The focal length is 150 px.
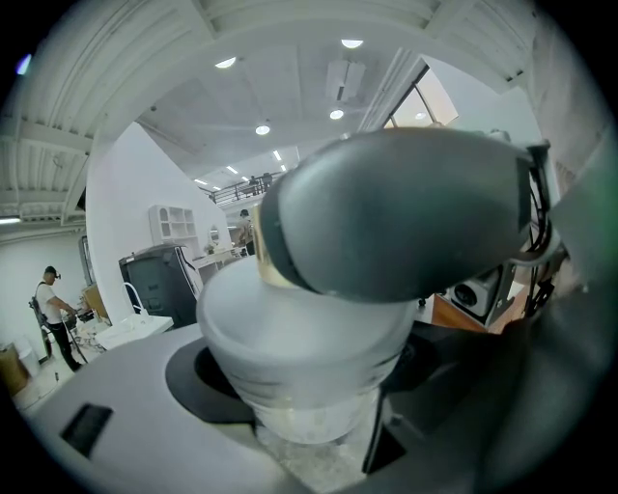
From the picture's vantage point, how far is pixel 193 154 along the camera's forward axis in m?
4.314

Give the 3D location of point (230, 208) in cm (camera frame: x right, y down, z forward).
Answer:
(-317.7, -147.8, 542.6)

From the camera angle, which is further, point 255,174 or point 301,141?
point 255,174

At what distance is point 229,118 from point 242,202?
316.7 cm

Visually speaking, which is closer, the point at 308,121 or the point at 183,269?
the point at 183,269

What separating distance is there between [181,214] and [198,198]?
98.7cm

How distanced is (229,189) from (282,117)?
382.0cm

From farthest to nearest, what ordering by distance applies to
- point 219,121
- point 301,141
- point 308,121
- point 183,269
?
1. point 301,141
2. point 308,121
3. point 219,121
4. point 183,269

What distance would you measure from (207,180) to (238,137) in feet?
8.844

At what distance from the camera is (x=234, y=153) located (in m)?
4.939

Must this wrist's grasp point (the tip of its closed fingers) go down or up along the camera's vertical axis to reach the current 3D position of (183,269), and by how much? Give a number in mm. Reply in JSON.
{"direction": "down", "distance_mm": 201}

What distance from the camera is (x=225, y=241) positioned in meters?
4.084

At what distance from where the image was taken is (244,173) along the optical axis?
599.2 cm

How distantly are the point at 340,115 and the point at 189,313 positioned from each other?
21.921ft

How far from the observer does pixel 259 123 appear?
4087 millimetres

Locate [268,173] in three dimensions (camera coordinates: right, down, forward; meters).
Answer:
(-1.864, -3.398, 6.336)

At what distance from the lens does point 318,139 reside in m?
5.222

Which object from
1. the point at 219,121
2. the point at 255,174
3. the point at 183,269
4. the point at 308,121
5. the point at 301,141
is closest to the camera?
the point at 183,269

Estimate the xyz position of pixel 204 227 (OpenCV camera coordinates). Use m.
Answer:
(-2.568, -0.443, 3.138)

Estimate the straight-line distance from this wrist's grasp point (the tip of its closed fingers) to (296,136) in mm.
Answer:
6501

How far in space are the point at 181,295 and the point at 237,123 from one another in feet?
18.329

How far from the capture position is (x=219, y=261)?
3.193m

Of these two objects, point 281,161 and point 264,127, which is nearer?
point 264,127

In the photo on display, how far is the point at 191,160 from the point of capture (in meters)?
4.498

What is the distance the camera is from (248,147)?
4.870m

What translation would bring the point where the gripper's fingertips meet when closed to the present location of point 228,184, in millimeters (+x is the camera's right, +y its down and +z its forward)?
(-3900, -2995, 6166)
